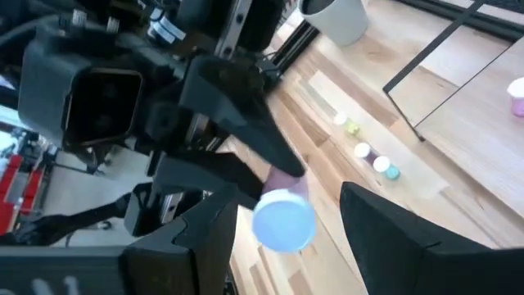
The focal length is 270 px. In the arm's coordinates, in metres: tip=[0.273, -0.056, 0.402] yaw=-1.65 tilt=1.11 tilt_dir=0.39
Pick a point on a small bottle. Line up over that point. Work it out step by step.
Small bottle: pixel (382, 166)
Going straight down, the gripper lands at: (471, 280)
Gap right in the picture ≈ -0.056 m
Gap up in the picture ≈ 0.168 m
Picture right, in the arm's axes = (cos(yaw), sin(yaw)) = (cos(-1.65), sin(-1.65)) = (-0.079, -0.997)
Picture up, in the arm's axes = (-sin(yaw), cos(yaw)) = (0.997, -0.079)
Move = gap right × picture right + gap up × picture up = -0.056 × (-0.079, -0.997) + 0.168 × (0.997, -0.079) = (0.172, 0.043) m
Target = tip + move = (0.273, -0.056) + (0.172, 0.043) = (0.445, -0.013) m
Length of the move = √(0.172² + 0.043²) = 0.177 m
Lined up to begin with (within 0.02 m)? 0.177 ≥ 0.02, so no
